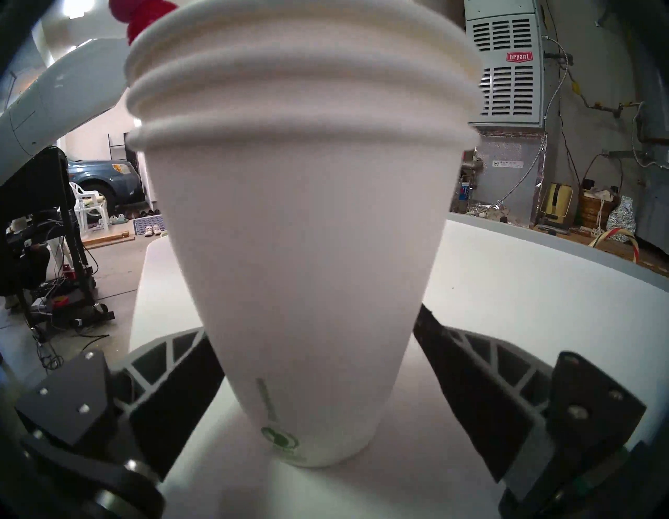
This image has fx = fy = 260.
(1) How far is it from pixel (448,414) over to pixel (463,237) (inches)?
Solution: 11.2 in
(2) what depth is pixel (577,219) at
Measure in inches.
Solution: 42.6 in
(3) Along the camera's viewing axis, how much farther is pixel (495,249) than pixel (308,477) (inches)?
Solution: 8.4 in
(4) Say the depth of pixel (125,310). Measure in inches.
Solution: 60.8 in
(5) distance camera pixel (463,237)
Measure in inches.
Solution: 13.1 in
